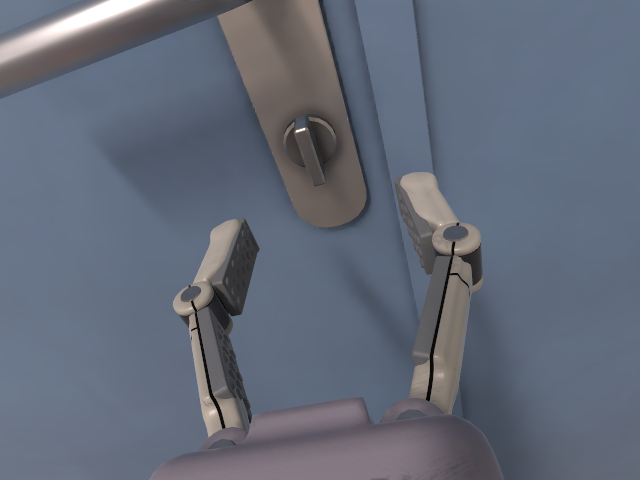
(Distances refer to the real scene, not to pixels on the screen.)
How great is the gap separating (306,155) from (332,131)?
25 millimetres

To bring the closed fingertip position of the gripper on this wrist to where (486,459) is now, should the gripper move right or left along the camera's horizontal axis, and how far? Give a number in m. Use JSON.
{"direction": "right", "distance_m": 0.021}

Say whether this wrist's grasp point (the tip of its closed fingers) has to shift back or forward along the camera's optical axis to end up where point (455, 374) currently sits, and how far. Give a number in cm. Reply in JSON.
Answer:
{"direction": "back", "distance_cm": 5.7}

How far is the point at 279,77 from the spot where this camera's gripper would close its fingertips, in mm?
107

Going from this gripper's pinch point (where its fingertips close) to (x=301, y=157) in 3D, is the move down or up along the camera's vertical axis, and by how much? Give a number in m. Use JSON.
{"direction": "up", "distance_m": 0.045}

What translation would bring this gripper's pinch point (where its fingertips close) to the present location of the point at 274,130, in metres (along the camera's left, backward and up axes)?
(0.027, -0.083, 0.060)

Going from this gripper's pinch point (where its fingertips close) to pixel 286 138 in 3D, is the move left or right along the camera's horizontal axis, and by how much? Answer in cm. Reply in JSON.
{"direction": "left", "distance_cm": 1.9}

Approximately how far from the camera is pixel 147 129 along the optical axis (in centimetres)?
21.7

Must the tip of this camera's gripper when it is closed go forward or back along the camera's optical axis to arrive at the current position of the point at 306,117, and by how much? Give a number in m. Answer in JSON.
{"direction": "forward", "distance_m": 0.066}

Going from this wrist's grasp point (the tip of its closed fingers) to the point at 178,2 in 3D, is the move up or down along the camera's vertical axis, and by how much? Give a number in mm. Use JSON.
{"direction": "up", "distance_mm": 77}

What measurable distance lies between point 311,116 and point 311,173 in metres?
0.031

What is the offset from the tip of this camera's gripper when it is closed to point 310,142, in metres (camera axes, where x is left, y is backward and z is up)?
(0.006, -0.060, 0.047)

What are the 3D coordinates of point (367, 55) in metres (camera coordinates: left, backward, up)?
(-0.024, -0.192, 0.094)

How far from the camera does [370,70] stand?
19.6 centimetres

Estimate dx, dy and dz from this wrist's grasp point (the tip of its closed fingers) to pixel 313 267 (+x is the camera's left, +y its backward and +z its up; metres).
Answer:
(0.006, -0.156, -0.023)

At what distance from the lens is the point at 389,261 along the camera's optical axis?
0.934ft

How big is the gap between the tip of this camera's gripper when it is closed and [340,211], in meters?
0.119

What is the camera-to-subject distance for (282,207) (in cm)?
25.2

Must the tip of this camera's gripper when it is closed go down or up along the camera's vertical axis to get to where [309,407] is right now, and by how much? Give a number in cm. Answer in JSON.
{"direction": "down", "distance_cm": 3.1}

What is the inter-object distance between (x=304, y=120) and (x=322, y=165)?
0.088 feet
